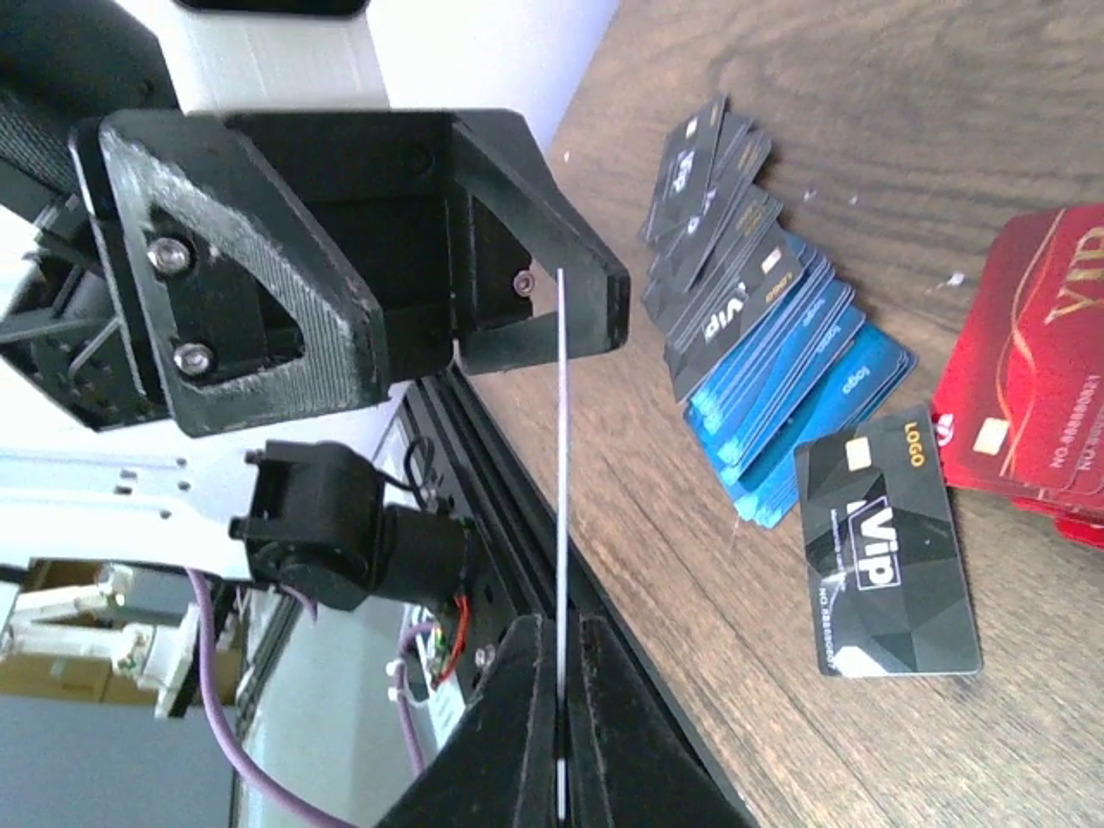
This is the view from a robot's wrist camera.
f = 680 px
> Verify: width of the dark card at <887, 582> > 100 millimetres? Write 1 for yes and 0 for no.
0
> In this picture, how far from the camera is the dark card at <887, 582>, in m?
From the viewpoint of this photo, the dark card at <887, 582> is 0.221 metres away.
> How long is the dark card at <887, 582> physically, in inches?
Lengthwise, the dark card at <887, 582> comes in at around 3.3 inches.
